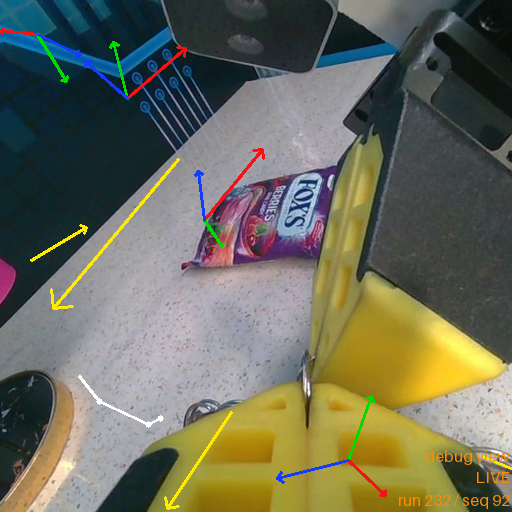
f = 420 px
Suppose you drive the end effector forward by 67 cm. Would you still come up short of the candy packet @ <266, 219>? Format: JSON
{"estimate": false}
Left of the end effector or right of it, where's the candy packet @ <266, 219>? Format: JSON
{"estimate": "left"}
